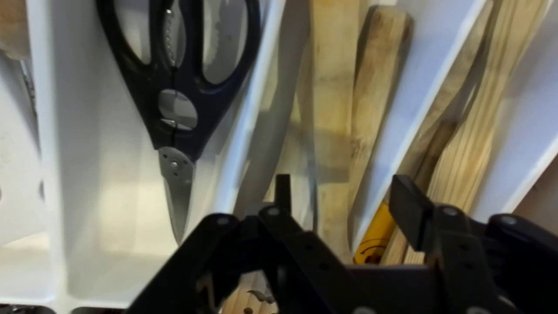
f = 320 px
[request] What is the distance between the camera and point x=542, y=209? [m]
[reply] From the lens, point x=542, y=209 is about 0.211 m away.
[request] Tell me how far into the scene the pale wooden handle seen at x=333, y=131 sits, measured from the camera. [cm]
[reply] From where the picture was taken, the pale wooden handle seen at x=333, y=131 is about 18.4 cm away.
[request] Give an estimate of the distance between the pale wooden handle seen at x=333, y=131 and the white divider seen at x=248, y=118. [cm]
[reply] Going straight from the pale wooden handle seen at x=333, y=131 to the white divider seen at x=248, y=118 covers 5.0 cm.
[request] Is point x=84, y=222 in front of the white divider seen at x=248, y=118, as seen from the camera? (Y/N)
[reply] N.
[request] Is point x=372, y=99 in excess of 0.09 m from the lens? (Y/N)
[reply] Y.
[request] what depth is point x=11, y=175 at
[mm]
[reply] The distance from the camera to point x=11, y=175 is 186 mm.
